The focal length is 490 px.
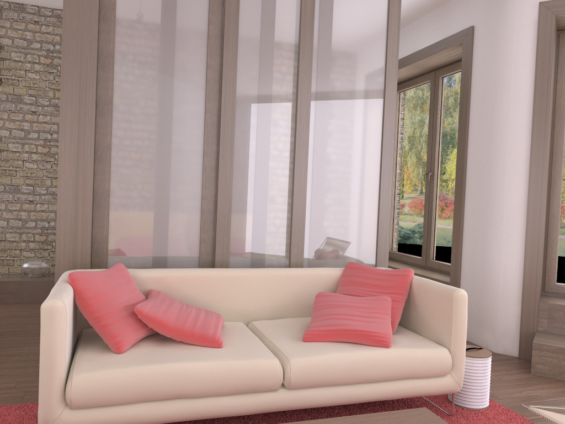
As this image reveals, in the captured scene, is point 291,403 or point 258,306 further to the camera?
point 258,306

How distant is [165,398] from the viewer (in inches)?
88.1

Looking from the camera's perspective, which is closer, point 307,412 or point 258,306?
point 307,412

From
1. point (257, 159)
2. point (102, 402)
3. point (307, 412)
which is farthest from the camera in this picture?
point (257, 159)

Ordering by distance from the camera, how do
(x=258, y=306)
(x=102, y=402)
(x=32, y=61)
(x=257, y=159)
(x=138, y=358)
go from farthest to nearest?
(x=32, y=61), (x=257, y=159), (x=258, y=306), (x=138, y=358), (x=102, y=402)

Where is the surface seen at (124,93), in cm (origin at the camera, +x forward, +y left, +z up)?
(320, 103, 77)

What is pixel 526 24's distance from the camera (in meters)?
4.00

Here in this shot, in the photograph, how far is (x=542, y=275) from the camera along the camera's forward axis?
4169mm

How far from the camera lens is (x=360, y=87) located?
143 inches

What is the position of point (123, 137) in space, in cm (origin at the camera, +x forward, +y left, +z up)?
(321, 104, 49)

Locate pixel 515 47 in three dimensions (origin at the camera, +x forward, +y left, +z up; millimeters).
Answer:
(4037, -1923, 1354)

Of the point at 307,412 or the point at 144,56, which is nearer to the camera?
the point at 307,412

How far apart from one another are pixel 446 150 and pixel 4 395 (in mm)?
4579

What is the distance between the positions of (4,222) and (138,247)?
3.04 meters

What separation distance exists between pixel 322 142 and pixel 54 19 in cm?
384

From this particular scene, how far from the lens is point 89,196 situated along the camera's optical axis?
3044mm

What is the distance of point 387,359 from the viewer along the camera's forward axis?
2.58 metres

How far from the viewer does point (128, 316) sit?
2.53 m

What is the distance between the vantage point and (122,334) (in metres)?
2.41

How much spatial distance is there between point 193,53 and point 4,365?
2.49 meters

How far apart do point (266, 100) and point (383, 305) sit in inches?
63.4

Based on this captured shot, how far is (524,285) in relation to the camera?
398cm

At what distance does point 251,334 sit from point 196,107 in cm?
157
